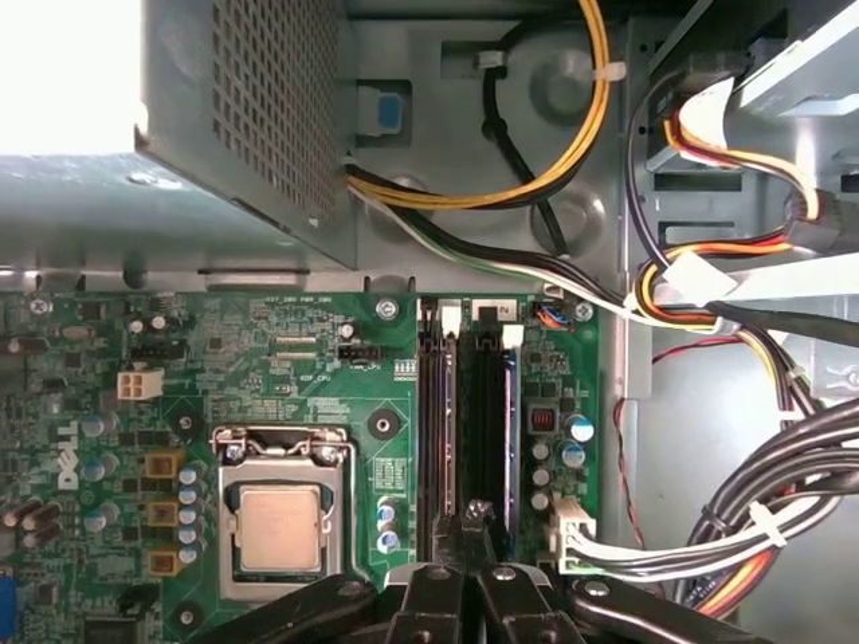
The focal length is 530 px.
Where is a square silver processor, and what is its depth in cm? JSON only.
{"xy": [278, 540], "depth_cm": 19.5}
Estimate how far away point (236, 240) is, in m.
0.129
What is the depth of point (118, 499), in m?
0.201
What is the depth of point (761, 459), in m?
0.148
